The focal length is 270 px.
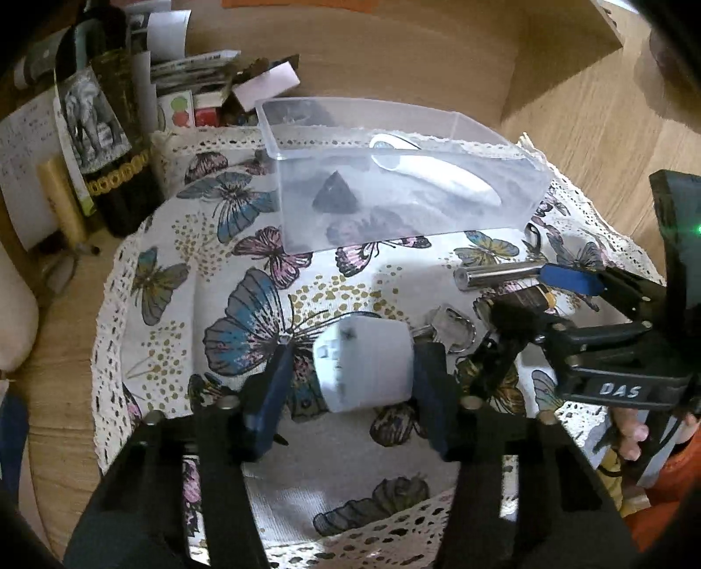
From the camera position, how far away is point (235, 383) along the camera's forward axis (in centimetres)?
11.4

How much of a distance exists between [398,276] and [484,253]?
87 mm

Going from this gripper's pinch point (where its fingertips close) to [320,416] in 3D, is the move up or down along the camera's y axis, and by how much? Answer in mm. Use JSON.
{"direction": "down", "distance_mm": 27}

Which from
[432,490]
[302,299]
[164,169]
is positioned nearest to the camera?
[432,490]

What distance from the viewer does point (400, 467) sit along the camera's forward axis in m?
0.098

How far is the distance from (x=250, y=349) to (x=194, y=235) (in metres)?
0.106

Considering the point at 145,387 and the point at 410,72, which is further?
the point at 410,72

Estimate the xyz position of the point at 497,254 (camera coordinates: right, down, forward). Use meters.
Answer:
(0.126, -0.024, 0.205)

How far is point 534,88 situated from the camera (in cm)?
31.3

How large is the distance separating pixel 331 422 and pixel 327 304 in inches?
2.60

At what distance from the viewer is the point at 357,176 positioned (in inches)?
5.56

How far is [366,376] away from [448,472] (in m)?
0.067

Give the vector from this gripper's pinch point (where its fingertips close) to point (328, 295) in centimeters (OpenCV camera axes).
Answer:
(-1.3, -2.7, 2.6)

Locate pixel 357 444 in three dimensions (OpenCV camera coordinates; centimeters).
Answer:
(0.3, 7.2, 10.5)

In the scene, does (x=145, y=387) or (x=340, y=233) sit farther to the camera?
(x=340, y=233)

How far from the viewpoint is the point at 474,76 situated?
0.342 metres

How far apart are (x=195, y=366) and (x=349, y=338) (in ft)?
0.249

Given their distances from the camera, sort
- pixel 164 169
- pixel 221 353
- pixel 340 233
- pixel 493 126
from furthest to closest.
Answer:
pixel 493 126 > pixel 164 169 > pixel 340 233 > pixel 221 353

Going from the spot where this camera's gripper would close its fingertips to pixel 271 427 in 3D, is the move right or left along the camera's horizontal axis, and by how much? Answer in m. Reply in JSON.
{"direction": "left", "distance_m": 0.026}

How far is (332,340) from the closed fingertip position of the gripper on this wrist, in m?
0.029

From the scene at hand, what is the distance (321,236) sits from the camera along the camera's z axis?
0.171m

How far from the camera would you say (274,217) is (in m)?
0.196

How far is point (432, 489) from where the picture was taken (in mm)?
91

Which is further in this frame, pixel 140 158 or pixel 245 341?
pixel 140 158

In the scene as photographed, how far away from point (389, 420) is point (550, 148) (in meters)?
0.515

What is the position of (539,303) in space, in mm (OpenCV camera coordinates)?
(140, 16, 164)

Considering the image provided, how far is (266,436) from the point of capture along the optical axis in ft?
0.233
